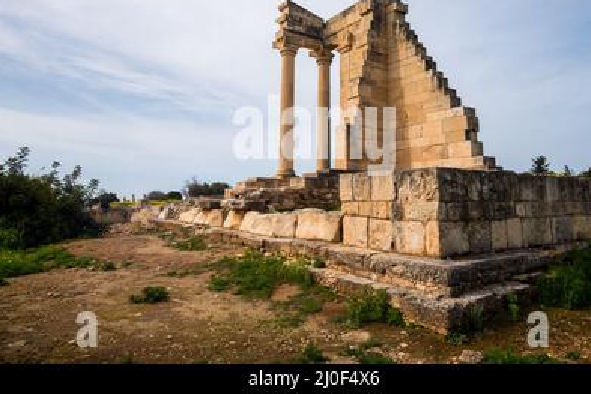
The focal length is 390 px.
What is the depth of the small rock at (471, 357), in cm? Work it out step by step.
Endpoints: (457, 357), (483, 358)
Actual span ≈ 21.9 cm
Apparent span = √((483 - 457)² + (358 - 357)²) = 26 px
Depth = focal length × actual span / apparent span = 390 × 21.9 / 26 = 328.5 cm
